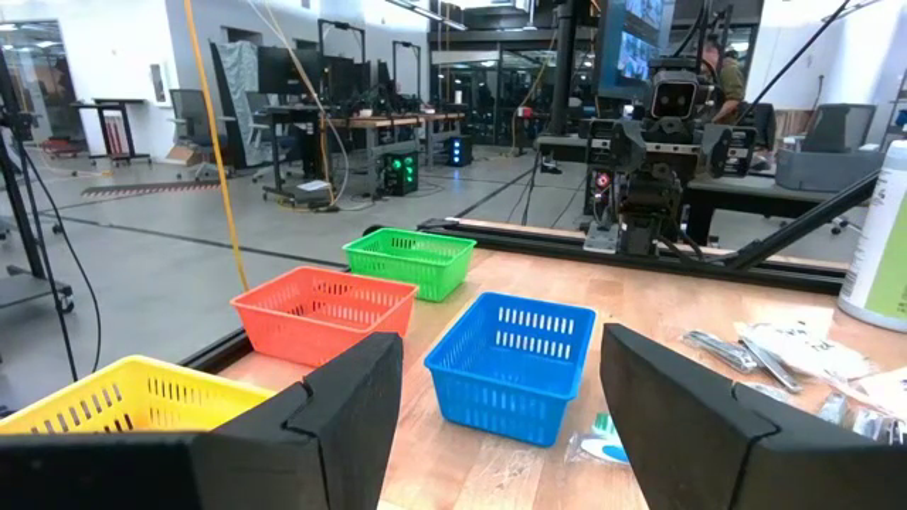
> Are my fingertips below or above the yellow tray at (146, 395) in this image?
Above.
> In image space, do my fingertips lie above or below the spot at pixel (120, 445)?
Above.
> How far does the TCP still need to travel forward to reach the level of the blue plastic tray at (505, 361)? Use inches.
11.4 inches.
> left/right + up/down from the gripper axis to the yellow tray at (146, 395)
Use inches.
Left 9.5 inches, down 6.1 inches.
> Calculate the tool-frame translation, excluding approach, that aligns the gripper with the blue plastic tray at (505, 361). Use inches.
Right 1.4 inches, down 7.5 inches.
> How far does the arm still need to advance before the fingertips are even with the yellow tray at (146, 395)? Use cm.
18.5 centimeters.
